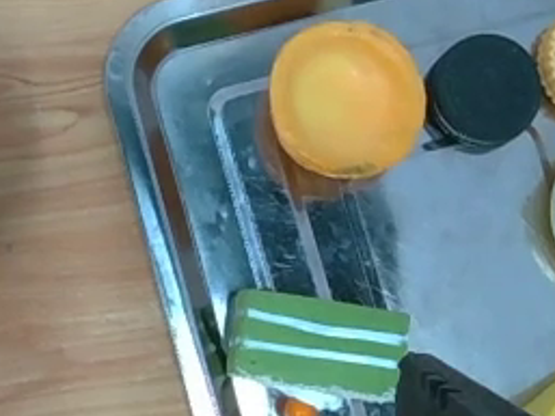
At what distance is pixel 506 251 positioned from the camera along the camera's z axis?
15.83 inches

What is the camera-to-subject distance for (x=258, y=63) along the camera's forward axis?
39.9 cm

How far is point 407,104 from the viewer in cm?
37.8

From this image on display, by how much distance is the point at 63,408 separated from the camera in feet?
1.19

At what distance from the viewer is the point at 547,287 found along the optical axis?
0.40 meters

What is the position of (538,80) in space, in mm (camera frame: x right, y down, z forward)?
(107, -52, 405)

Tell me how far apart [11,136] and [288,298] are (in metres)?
0.13

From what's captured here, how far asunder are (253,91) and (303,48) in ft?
0.11

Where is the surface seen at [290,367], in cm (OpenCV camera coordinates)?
(0.4, 6.0, 34.9)

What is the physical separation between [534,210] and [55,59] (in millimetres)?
212

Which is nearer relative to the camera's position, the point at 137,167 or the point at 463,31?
the point at 137,167

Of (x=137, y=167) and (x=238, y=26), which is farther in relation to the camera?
(x=238, y=26)

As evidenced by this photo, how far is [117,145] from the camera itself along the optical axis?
0.39 metres

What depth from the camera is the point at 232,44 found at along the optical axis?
39.8 centimetres

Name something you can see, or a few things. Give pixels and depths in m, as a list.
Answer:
- glossy orange round (344,98): 0.375 m
- ribbed steel tray (165,72): 0.391 m
- striped green slice (316,345): 0.352 m

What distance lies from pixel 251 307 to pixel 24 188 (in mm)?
107

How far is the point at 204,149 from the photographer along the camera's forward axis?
0.39 meters

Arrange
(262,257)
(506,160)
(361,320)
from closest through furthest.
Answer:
(361,320) → (262,257) → (506,160)
